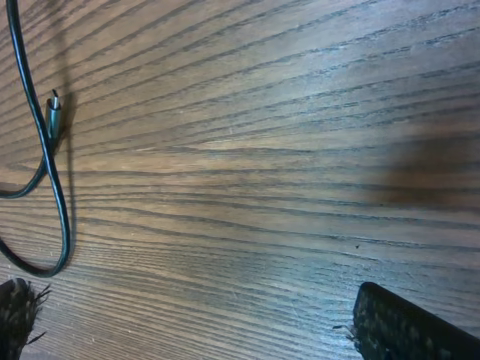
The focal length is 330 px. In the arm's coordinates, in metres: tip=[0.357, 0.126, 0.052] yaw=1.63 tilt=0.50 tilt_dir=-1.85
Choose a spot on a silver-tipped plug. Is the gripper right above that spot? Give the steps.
Silver-tipped plug: at (54, 108)
Going straight down, the gripper lands at: (261, 224)
Offset right in the picture ≈ -0.126 m
Offset up in the picture ≈ 0.049 m
Picture right, in the arm's axes = (cos(yaw), sin(yaw)) = (cos(1.63), sin(1.63)) = (-0.059, 0.998)
Picture up, in the arm's axes = (-sin(yaw), cos(yaw)) = (-0.998, -0.059)
Move = offset right × picture right + offset up × picture up = -0.126 × (-0.059, 0.998) + 0.049 × (-0.998, -0.059) = (-0.041, -0.129) m
New position = tip + move = (0.357, 0.126) + (-0.041, -0.129) = (0.316, -0.003) m
Length of the move = √((-0.041)² + (-0.129)²) = 0.135 m
Lined up (within 0.02 m)? 0.135 ≥ 0.02, so no
